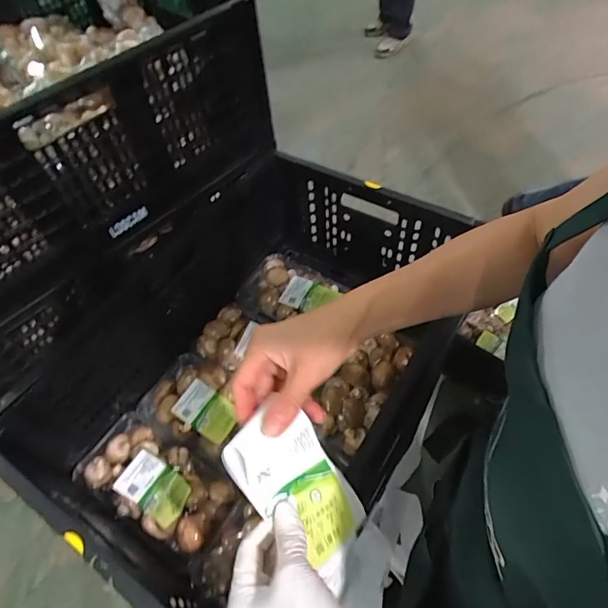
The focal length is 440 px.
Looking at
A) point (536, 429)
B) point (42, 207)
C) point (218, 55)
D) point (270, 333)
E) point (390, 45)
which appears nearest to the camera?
point (536, 429)

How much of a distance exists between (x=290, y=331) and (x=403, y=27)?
250.5cm

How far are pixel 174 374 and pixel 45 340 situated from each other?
194mm

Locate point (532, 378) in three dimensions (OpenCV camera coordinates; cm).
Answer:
(15.5, 5.0, 29.7)

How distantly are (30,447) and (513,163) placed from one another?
202.5cm

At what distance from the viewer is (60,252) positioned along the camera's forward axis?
0.579m

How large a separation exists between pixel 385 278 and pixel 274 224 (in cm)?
46.5

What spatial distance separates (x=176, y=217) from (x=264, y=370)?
44.2 cm

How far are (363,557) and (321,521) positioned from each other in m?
0.867

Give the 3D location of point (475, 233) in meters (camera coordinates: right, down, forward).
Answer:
(0.156, -0.065, 0.399)

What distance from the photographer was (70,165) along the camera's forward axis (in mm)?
544

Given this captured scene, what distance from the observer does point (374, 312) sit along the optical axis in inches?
13.74

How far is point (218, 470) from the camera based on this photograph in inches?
24.54

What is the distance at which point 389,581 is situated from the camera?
102.6 centimetres

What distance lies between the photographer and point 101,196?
604mm

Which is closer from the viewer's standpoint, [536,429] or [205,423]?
[536,429]

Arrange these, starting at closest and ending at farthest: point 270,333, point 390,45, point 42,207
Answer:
1. point 270,333
2. point 42,207
3. point 390,45

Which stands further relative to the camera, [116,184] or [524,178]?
[524,178]

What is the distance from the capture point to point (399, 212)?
65.8 centimetres

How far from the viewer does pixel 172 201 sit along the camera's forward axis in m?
0.678

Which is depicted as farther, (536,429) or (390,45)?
(390,45)

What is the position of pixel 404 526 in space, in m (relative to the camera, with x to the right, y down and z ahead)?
(0.249, 0.554, 1.095)

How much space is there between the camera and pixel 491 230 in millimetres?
394
